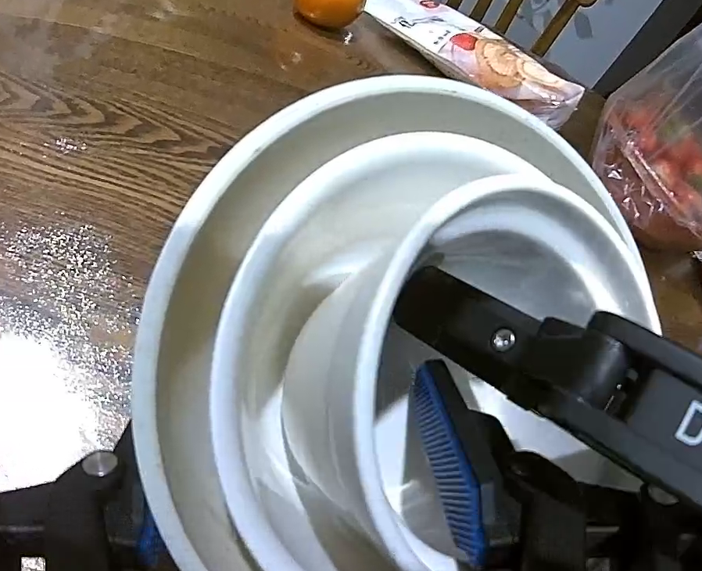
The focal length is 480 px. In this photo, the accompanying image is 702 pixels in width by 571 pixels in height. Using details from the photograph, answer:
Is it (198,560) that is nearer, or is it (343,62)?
(198,560)

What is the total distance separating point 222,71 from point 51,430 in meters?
0.231

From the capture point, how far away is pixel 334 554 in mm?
87

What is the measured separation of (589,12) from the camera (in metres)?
1.235

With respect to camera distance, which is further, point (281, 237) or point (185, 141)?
point (185, 141)

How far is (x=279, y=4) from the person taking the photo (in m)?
0.355

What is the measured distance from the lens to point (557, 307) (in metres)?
0.127

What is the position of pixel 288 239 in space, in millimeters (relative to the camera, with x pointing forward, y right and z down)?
(95, -13, -9)

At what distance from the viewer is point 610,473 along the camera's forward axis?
0.104 m

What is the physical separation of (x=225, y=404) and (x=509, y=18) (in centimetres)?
115.3

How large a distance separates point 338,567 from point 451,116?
0.338 ft

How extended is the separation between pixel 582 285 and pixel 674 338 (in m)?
0.323

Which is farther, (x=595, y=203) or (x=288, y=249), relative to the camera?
(x=595, y=203)

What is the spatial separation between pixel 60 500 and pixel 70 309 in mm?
114

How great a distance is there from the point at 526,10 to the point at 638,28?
0.443 meters

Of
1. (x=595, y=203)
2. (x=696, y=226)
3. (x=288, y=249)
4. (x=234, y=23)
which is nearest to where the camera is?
(x=288, y=249)

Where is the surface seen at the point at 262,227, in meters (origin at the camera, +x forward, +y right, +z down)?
(0.094, -0.018, -0.012)

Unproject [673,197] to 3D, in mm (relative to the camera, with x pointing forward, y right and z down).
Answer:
(343, 282, -70)

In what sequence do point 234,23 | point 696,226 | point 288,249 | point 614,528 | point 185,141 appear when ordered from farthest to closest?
point 696,226 → point 234,23 → point 185,141 → point 288,249 → point 614,528

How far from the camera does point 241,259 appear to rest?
92mm

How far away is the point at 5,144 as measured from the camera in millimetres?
177

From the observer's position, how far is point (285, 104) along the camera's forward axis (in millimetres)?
280

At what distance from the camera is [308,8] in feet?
1.100
